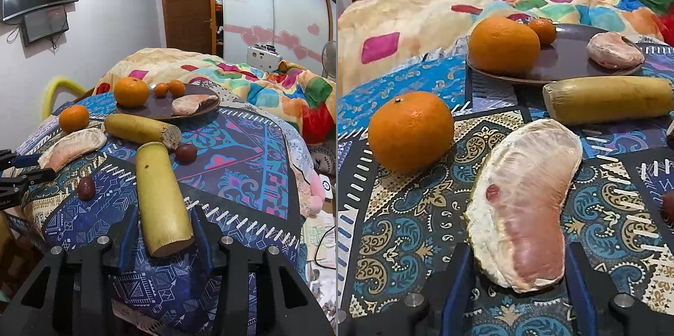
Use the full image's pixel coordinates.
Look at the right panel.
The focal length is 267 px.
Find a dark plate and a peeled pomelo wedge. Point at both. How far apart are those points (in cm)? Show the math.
Dark plate: at (563, 61), depth ≈ 26.6 cm
Peeled pomelo wedge: at (526, 207), depth ≈ 12.3 cm
Gap across the image ≈ 15.0 cm
Depth gap = 26.6 − 12.3 = 14.3 cm
Total distance = √(gap across the image² + depth gap²) = √(15.0² + 14.3²) = 20.7 cm
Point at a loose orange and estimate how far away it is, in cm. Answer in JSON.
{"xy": [409, 130], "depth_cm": 15.3}
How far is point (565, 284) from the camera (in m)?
0.12
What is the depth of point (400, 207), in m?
0.16
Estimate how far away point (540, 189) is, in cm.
13.6
